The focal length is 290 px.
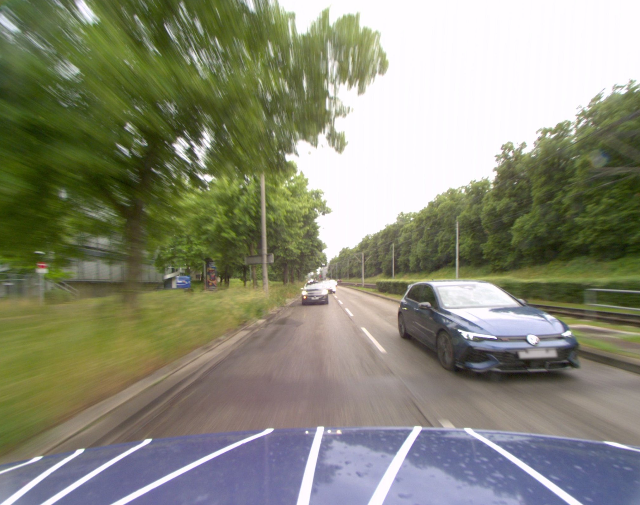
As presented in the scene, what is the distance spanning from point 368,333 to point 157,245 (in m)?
5.99

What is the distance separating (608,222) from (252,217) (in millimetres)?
32064

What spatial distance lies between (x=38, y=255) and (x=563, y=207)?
143 feet

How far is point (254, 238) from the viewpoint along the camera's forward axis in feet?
56.3

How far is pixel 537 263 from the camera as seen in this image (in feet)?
117

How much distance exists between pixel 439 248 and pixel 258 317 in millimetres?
57421

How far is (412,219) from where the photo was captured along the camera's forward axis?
79660 mm

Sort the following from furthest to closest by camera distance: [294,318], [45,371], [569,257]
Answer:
1. [569,257]
2. [294,318]
3. [45,371]

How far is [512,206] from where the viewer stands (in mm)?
39382

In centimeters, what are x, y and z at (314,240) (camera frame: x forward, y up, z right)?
(2756, 100, -54)

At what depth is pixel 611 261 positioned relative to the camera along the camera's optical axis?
88.2 ft

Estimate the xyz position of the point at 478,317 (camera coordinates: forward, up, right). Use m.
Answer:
(5.17, -1.19, 2.92)

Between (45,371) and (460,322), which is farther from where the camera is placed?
(460,322)

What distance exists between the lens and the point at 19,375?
9.15 feet

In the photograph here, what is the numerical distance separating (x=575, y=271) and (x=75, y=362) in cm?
3865

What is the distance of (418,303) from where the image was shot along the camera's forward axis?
6.25 m

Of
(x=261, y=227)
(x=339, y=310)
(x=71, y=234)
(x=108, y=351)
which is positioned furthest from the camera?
(x=261, y=227)

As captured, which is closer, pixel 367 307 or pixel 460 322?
pixel 460 322

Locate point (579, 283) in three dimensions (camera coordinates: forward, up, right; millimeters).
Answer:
(12861, -1434, 11694)

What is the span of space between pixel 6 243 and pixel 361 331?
27.6 ft

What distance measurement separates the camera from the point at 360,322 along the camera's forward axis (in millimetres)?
9995

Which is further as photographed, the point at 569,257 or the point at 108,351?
the point at 569,257

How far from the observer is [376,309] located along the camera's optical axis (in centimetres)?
1350
